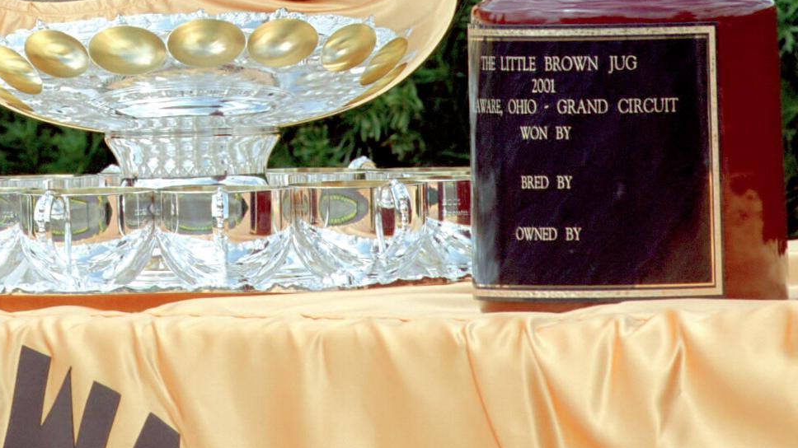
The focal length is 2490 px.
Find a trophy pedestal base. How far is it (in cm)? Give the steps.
Pixel: (194, 153)
Edges: (115, 156), (270, 151)
Apparent span = sqrt((270 - 115)^2 + (156 - 151)^2) = 155 px
Actual span ≈ 11.0 cm
Depth = focal length * actual span / apparent span = 2490 * 11.0 / 155 = 176.7 cm
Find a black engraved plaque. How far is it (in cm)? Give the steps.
Pixel: (595, 161)
Edges: (581, 25), (607, 296)
Apparent span = sqrt((607 - 581)^2 + (296 - 25)^2) = 272 px
Actual span ≈ 15.8 cm
Depth = focal length * actual span / apparent span = 2490 * 15.8 / 272 = 144.6 cm
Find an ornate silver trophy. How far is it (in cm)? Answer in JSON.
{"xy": [186, 14], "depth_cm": 163.5}
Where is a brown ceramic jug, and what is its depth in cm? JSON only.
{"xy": [626, 104], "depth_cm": 144.4}
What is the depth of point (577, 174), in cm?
145.0
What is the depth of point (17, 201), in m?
1.615
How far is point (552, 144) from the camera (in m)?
1.454
